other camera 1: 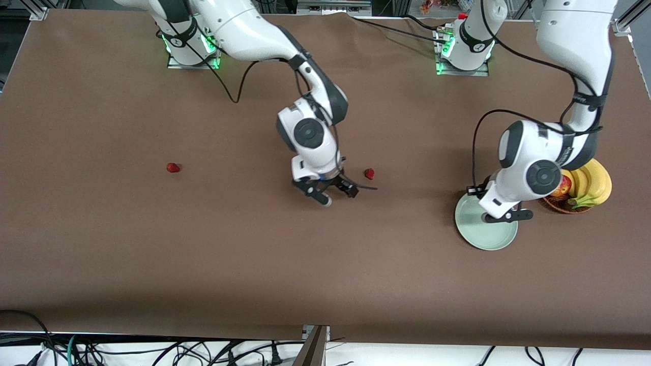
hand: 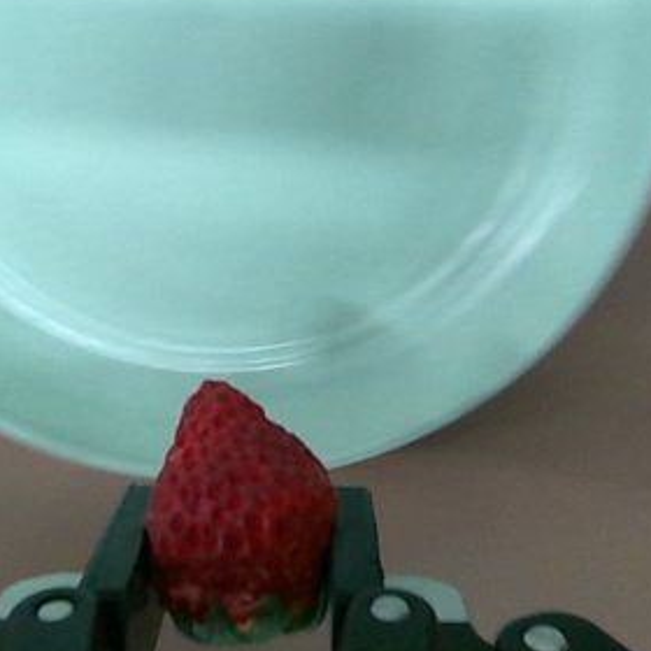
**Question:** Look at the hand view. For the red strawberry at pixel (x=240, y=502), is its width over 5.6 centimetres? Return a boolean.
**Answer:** False

